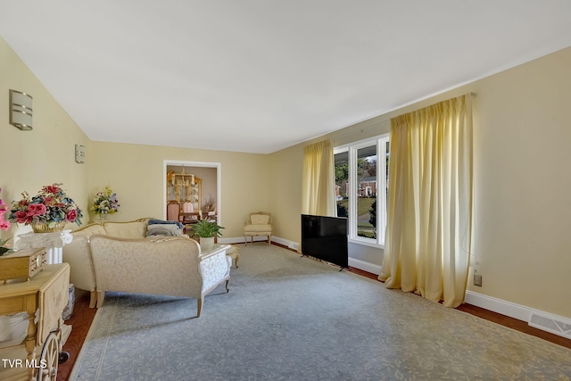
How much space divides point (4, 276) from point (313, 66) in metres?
2.73

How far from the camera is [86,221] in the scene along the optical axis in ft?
18.6

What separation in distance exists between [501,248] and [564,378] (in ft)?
4.17

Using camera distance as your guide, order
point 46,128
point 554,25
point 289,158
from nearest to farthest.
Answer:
point 554,25 < point 46,128 < point 289,158

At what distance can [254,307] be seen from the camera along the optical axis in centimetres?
320

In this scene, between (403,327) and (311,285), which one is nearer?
(403,327)

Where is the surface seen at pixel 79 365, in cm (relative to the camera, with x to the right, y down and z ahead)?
(-161, 137, 210)

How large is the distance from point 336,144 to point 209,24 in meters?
3.75

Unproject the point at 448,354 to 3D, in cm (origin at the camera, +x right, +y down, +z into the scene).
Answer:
(135, 136, 222)

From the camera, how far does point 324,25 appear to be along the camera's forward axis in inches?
79.8

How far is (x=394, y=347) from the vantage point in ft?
7.63

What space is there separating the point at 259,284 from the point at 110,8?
3.53 m

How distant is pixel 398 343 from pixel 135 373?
84.9 inches

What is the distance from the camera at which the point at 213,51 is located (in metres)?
2.38

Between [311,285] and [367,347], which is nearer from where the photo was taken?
[367,347]

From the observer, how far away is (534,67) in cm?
267

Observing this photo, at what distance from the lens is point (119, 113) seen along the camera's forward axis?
4.21 metres

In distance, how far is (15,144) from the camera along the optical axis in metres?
2.34

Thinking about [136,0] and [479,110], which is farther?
[479,110]

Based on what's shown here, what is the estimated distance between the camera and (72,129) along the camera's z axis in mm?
4434

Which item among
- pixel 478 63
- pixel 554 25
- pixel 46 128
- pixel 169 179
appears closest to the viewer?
pixel 554 25

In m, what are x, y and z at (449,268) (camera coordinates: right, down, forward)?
(1.97, 0.93, 3.24)

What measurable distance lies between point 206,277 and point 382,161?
128 inches
